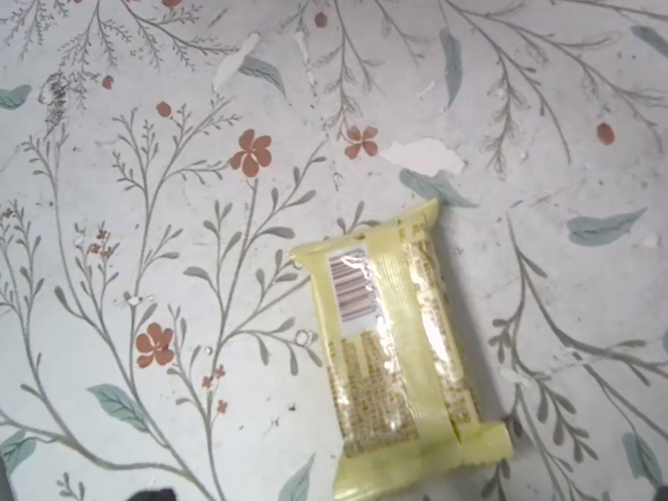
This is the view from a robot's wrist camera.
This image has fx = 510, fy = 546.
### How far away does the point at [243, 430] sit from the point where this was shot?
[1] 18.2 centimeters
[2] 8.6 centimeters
[1] 18.2 centimeters

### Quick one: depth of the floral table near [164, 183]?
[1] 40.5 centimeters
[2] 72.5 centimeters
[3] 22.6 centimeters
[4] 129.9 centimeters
[3] 22.6 centimeters

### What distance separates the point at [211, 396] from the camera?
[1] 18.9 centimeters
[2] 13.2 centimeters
[1] 18.9 centimeters

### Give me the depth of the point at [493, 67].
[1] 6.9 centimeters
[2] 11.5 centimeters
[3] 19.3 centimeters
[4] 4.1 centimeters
[3] 19.3 centimeters

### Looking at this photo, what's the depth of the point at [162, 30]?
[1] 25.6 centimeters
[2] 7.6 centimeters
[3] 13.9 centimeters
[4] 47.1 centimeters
[1] 25.6 centimeters

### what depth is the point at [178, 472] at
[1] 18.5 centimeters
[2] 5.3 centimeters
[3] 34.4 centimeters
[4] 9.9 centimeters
[1] 18.5 centimeters

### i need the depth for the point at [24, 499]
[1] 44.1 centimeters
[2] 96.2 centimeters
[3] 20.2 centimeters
[3] 20.2 centimeters

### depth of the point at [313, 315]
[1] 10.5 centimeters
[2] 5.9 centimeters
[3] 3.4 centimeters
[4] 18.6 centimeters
[4] 18.6 centimeters

